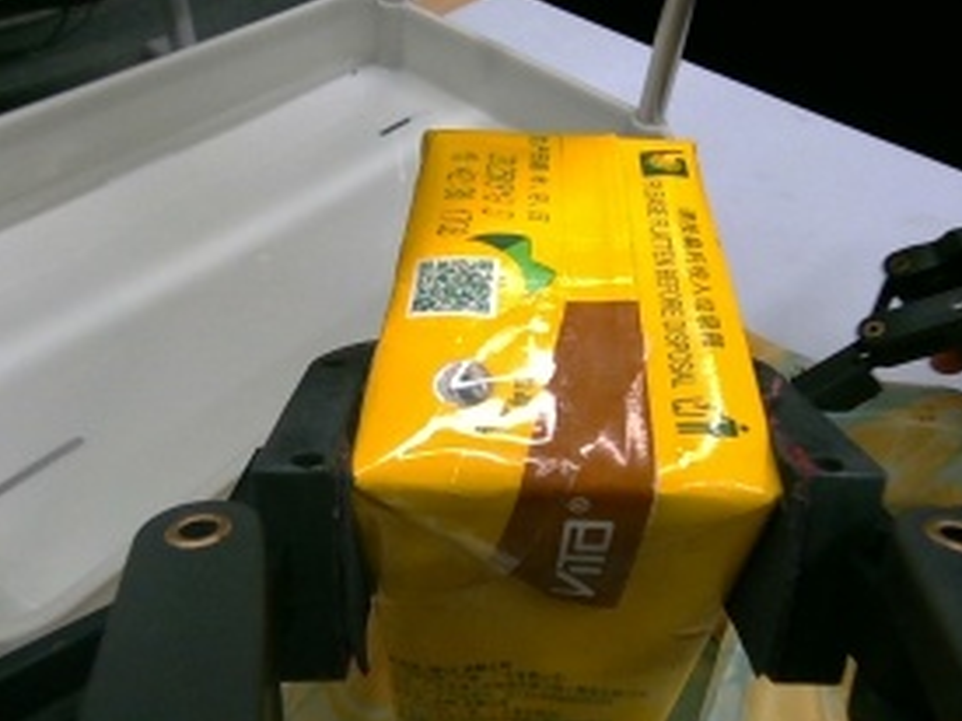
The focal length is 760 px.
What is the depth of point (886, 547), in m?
0.07
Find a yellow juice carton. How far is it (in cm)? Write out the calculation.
Position in the image: (568, 474)
Opposite edges: (355, 455), (767, 455)
Size in the image = 767 − 355 = 412 px
Actual size ≈ 4.0 cm
Distance = focal length × actual size ÷ size in the image = 760 × 4.0 ÷ 412 = 7.4 cm
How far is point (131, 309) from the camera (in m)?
0.29
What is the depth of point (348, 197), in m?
0.34
